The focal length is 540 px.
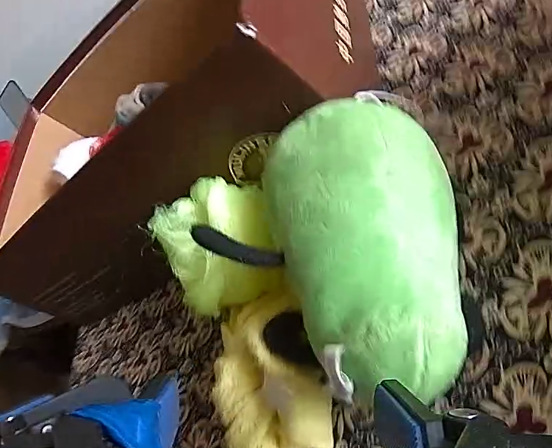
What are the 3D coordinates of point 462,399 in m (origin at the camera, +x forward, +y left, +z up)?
(0.200, -0.074, -0.069)

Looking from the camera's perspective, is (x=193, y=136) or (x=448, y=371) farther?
(x=193, y=136)

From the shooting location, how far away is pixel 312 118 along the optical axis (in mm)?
222

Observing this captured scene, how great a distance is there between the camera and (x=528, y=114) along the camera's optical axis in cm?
23.6

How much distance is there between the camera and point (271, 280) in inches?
10.02

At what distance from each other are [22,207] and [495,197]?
395 millimetres

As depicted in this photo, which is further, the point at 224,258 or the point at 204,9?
the point at 204,9

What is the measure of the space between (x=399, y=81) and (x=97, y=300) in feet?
0.894

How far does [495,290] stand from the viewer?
0.212 meters

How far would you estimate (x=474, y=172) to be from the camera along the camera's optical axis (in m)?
0.245

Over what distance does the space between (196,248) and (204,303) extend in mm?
28

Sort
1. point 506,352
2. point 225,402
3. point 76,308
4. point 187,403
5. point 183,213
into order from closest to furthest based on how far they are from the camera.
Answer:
point 506,352 → point 225,402 → point 183,213 → point 187,403 → point 76,308

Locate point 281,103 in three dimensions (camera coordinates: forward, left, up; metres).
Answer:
(0.250, -0.002, 0.056)

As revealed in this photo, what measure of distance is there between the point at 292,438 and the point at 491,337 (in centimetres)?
9.3

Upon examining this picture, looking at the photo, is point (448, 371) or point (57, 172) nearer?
point (448, 371)

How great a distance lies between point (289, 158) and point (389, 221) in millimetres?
53

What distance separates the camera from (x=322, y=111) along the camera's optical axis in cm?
22.1

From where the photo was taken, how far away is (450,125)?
26.8 cm

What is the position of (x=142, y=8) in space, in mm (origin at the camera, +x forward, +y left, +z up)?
(436, 114, 186)

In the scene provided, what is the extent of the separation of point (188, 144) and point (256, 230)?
0.060 m

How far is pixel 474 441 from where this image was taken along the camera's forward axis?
0.263ft

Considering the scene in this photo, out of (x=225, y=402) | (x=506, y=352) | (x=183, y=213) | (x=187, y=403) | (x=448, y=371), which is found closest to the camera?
(x=448, y=371)

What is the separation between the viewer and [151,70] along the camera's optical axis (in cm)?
48.4
